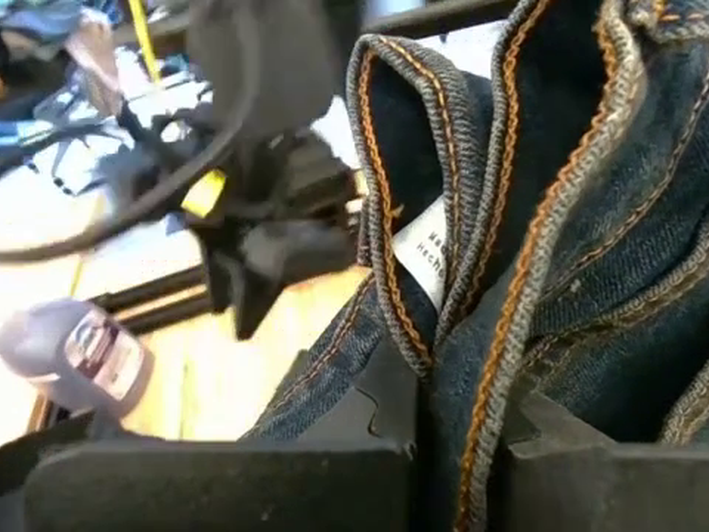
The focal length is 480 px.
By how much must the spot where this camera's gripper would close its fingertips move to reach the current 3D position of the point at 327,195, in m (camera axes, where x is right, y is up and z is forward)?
(-0.046, 0.098, 0.426)

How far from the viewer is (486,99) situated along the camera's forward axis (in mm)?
93

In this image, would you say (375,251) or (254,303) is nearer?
(375,251)

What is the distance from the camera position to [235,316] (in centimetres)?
33.4

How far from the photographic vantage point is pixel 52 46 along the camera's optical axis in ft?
4.729

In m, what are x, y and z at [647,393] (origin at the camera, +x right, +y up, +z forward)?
(0.070, -0.031, 0.110)

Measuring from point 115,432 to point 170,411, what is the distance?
7.7cm

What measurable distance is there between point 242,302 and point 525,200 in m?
0.262

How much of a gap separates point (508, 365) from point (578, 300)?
0.039m

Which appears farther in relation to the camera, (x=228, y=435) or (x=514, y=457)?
(x=228, y=435)

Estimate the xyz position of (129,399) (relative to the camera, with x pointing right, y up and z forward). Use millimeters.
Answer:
(-255, -152, 553)

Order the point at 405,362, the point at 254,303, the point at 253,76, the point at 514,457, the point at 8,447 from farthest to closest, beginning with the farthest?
the point at 8,447, the point at 254,303, the point at 253,76, the point at 405,362, the point at 514,457

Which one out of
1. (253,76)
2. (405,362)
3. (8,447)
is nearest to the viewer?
(405,362)

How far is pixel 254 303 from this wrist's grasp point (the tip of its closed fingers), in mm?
235

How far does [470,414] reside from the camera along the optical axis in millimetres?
70

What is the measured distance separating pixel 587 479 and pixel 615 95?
62 millimetres

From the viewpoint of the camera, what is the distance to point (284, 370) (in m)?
0.545

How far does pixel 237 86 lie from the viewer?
23.5 cm

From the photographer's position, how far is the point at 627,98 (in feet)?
0.242

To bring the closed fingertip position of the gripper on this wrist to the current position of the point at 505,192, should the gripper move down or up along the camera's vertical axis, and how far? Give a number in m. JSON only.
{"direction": "up", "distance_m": 0.034}

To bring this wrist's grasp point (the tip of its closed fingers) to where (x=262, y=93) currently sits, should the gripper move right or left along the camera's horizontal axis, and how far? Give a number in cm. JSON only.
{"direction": "left", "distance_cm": 6.1}

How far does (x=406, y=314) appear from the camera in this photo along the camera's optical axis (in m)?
0.095

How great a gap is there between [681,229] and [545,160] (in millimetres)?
41

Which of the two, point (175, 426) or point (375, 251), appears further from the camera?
point (175, 426)

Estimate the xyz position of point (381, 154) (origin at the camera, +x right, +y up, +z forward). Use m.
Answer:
(0.006, 0.024, 0.101)

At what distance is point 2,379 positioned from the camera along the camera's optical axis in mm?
609
